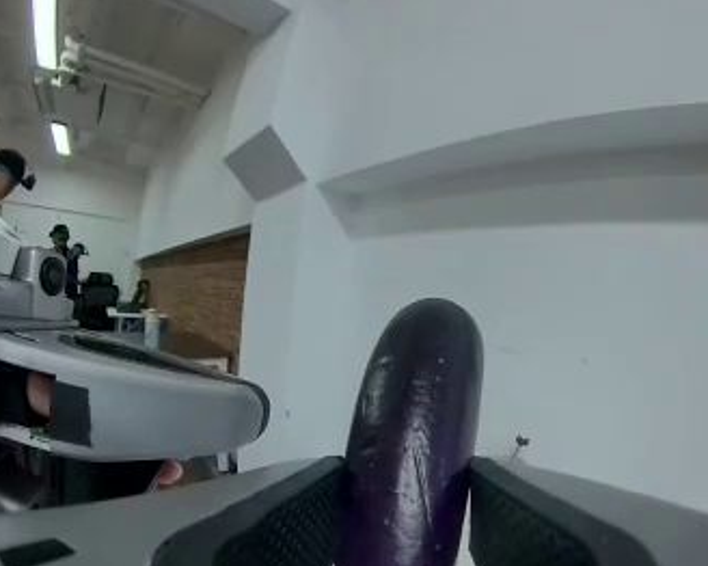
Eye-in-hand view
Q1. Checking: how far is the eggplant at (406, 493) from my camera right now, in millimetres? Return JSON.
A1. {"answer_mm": 87}

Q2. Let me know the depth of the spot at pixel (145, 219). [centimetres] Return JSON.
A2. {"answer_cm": 486}

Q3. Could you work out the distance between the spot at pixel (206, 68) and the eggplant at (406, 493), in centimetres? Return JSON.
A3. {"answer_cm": 394}

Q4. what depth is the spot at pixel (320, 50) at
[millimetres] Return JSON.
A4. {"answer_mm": 1064}

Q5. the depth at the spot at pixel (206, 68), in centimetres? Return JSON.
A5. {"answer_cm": 293}

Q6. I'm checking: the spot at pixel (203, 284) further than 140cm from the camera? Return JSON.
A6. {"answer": true}

